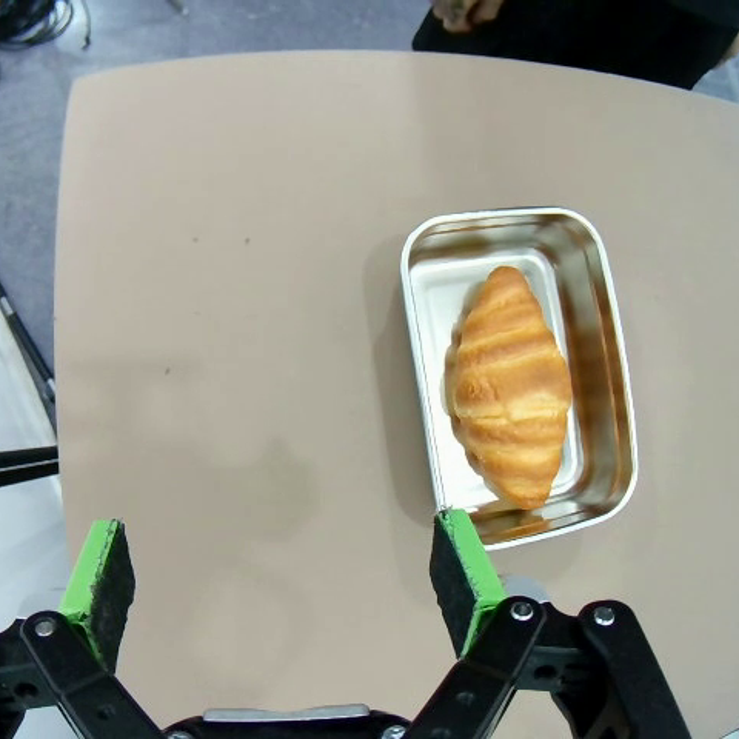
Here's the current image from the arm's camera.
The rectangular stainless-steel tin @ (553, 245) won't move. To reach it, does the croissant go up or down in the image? Up.
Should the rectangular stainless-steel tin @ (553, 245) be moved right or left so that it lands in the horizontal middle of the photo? Left.
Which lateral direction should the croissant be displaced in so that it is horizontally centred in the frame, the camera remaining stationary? Left.
